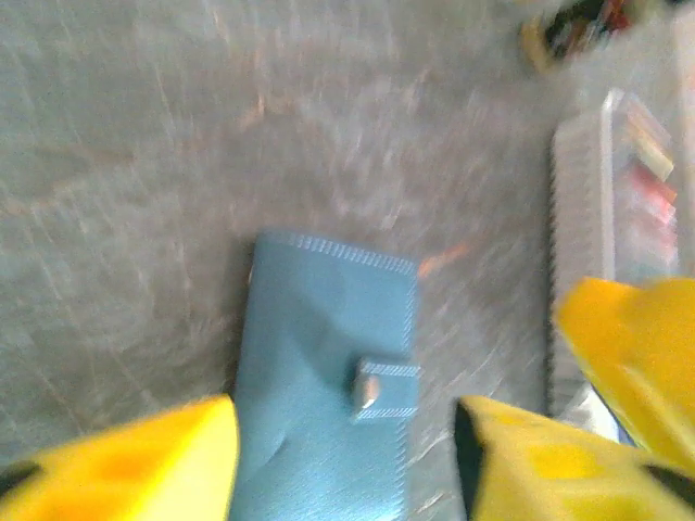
Compare pixel x=454, y=502 with pixel x=21, y=166: which one is closer to the camera?
[A] pixel x=454, y=502 [B] pixel x=21, y=166

B

Depth check: is pixel x=76, y=52 in front of pixel x=396, y=194 from the camera's point of view?
[A] No [B] Yes

B

What depth would a depth sensor at the camera report for pixel x=17, y=155?
[A] 57 millimeters [B] 228 millimeters [C] 114 millimeters

C

What's the distance to pixel x=125, y=17 from the camera position?
[A] 135 millimeters [B] 209 millimeters

A

distance from pixel x=318, y=241 to pixel x=396, y=194?
[A] 70 millimeters [B] 137 millimeters

A

Please give distance of pixel x=17, y=155 from pixel x=125, y=17.
[A] 106 millimeters [B] 56 millimeters

B

How far are pixel x=76, y=52 and pixel x=454, y=502 from each other?
[A] 1199 millimeters [B] 415 millimeters [C] 245 millimeters [D] 706 millimeters

C

